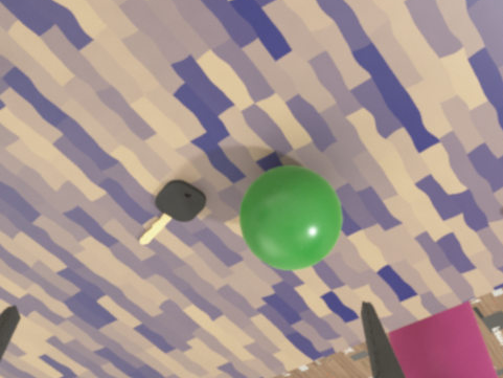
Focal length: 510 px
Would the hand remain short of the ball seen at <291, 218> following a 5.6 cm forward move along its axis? yes
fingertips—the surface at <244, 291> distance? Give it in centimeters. roughly 21.9 cm
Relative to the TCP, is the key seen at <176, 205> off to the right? no
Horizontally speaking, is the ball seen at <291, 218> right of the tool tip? yes
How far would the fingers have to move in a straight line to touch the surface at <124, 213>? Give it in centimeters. roughly 18.5 cm
